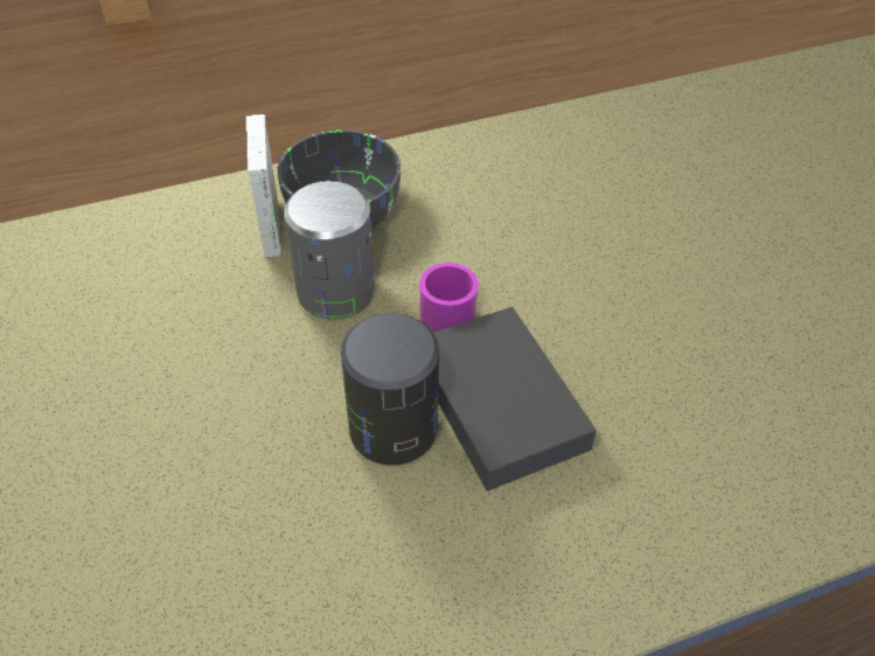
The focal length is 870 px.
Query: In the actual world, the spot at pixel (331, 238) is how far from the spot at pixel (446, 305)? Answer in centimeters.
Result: Roughly 11.5 centimetres.
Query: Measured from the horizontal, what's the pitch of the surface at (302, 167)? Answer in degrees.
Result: Roughly 77 deg.
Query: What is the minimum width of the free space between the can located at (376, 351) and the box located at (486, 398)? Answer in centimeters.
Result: Roughly 0.8 centimetres.
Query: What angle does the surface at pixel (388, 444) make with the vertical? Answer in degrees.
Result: Roughly 0 deg.
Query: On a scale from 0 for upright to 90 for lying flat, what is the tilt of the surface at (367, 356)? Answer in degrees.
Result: Roughly 90 deg.
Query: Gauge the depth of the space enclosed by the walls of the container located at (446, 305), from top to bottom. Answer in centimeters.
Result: Roughly 4.5 centimetres.
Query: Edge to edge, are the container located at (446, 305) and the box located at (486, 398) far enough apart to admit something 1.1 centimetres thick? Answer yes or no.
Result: No.
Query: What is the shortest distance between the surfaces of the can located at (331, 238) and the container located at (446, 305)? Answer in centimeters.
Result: Roughly 4.8 centimetres.
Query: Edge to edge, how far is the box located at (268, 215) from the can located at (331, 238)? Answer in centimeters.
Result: Roughly 3.9 centimetres.
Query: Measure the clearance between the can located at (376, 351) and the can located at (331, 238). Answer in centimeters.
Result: Roughly 9.4 centimetres.
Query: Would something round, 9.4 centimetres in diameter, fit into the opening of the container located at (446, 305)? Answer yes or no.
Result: No.
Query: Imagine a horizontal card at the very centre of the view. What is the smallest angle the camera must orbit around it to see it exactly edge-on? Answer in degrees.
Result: Roughly 49 deg.
